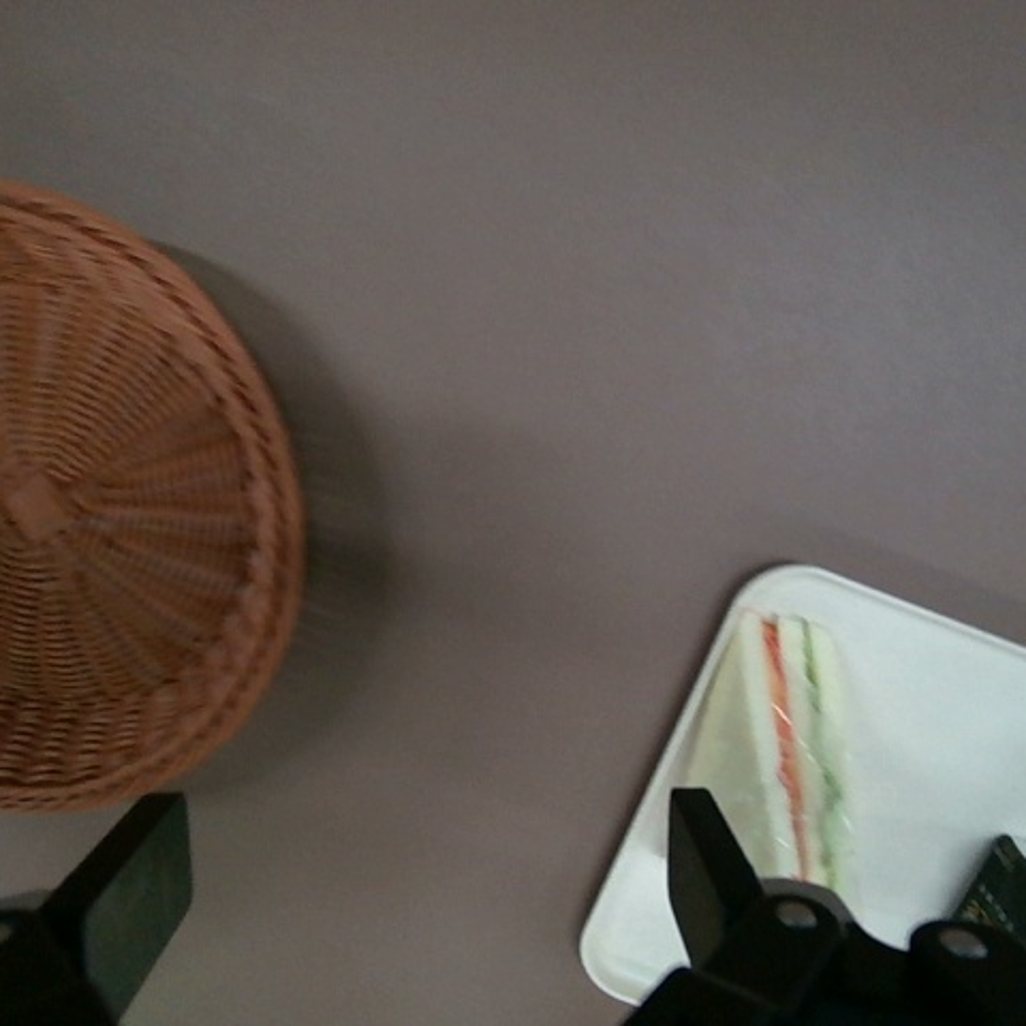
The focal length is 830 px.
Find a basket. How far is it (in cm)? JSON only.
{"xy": [75, 501], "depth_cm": 41.2}
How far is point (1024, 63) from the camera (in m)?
0.357
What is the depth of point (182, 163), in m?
0.388
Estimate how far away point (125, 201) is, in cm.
39.3
